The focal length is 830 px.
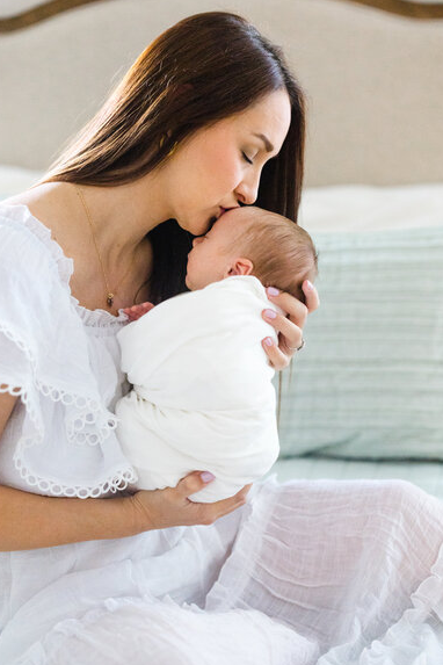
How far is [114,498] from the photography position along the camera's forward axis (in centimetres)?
114

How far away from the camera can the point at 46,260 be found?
1.10 metres

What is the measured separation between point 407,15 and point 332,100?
0.28m

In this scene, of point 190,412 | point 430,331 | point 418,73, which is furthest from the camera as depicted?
point 418,73

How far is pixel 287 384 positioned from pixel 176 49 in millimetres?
756

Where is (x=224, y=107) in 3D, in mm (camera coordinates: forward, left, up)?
(1219, -4, 330)

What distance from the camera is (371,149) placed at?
2207 mm

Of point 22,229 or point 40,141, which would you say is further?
point 40,141

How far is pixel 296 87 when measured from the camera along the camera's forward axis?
1.34 meters

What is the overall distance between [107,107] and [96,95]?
1106mm

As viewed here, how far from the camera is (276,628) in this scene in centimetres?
111

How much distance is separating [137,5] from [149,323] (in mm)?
1458

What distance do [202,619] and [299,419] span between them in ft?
2.38

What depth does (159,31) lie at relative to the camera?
7.47ft

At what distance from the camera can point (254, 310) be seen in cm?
114

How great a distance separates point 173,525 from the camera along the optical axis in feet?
3.70

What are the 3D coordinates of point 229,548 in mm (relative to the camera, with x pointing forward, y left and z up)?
(1282, -12, -333)

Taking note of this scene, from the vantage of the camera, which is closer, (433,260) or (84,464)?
(84,464)

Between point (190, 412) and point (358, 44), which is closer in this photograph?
point (190, 412)

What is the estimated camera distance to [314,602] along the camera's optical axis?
123cm

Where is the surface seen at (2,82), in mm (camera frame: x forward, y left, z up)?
(2408, 632, 721)

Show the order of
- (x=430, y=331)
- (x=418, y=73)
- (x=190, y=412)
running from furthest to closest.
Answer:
(x=418, y=73)
(x=430, y=331)
(x=190, y=412)

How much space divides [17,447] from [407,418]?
0.89 meters
